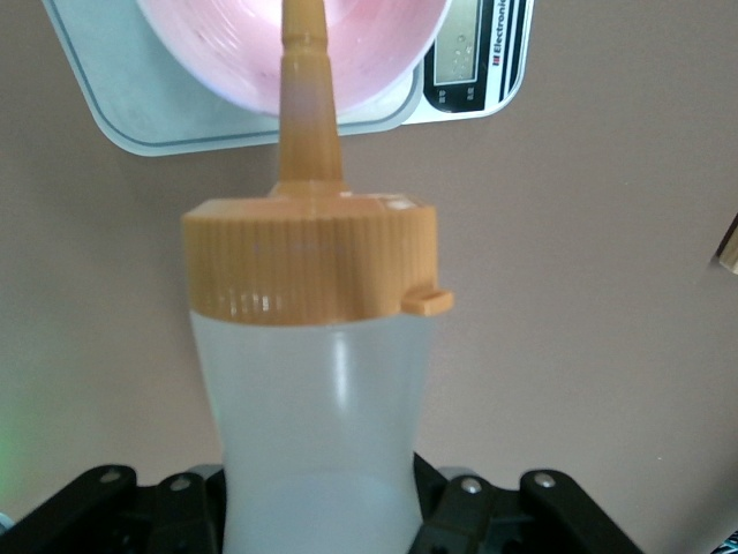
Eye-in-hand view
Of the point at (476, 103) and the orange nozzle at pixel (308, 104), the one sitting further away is the point at (476, 103).
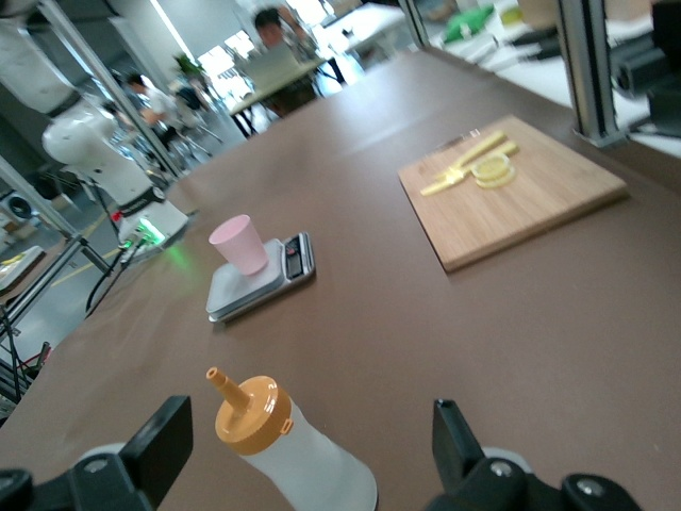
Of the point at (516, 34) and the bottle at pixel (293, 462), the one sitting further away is the point at (516, 34).
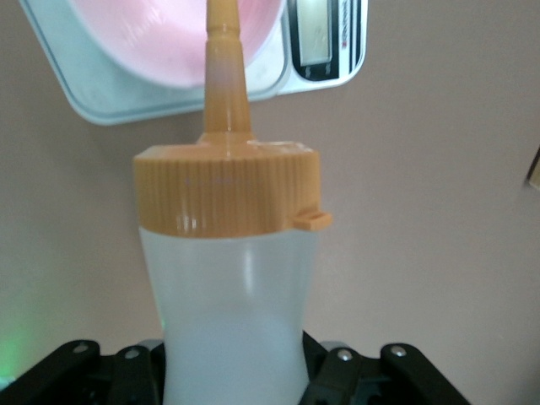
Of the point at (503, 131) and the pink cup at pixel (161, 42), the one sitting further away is the point at (503, 131).
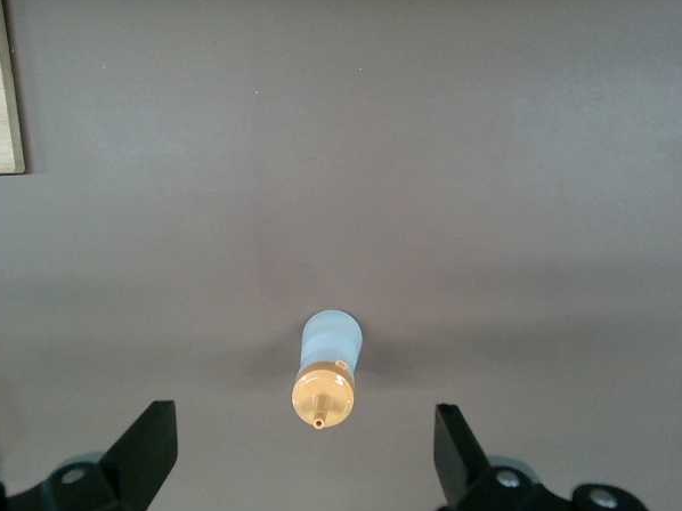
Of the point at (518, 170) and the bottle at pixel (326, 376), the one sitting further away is the point at (518, 170).
